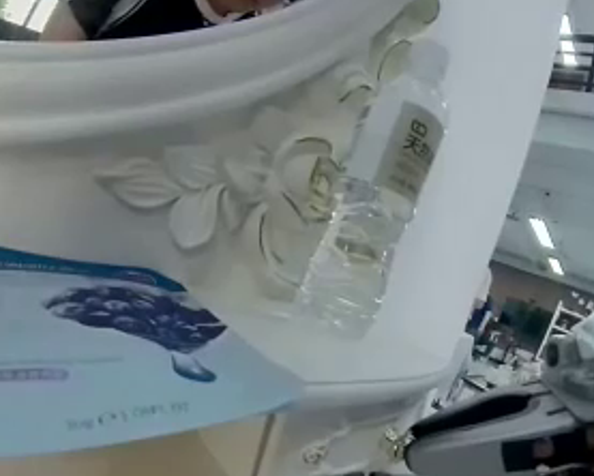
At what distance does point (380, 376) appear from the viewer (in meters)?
0.162

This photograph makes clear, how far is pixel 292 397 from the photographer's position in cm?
10.0

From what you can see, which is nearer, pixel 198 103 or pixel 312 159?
pixel 198 103

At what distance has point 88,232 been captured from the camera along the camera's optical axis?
7.26 inches

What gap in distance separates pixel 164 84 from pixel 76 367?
5.98 inches

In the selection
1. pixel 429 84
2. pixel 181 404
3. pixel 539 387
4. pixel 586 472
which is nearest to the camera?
pixel 181 404

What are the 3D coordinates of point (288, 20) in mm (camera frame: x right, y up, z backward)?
(-10, 146, -210)

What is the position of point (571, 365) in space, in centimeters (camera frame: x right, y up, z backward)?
(17.0, -7.3, -14.6)

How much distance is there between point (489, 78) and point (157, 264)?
0.548 metres

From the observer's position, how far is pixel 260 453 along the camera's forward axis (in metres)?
0.149

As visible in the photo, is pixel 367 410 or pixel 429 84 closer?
pixel 367 410

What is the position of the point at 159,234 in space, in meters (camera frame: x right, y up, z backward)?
(-0.087, 0.004, -0.210)

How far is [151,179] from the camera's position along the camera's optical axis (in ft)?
0.650

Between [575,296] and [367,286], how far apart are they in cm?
484.6

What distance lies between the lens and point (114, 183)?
186 millimetres

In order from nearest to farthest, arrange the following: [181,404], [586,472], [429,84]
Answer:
[181,404] < [586,472] < [429,84]

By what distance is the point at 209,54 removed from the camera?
187 mm

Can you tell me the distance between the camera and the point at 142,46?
167 millimetres

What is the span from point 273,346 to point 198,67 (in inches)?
6.33

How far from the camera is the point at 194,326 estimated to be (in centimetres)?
14.2

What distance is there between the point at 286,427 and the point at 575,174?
11.196ft

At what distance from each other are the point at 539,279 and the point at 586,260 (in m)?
0.751

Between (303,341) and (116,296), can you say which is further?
(303,341)
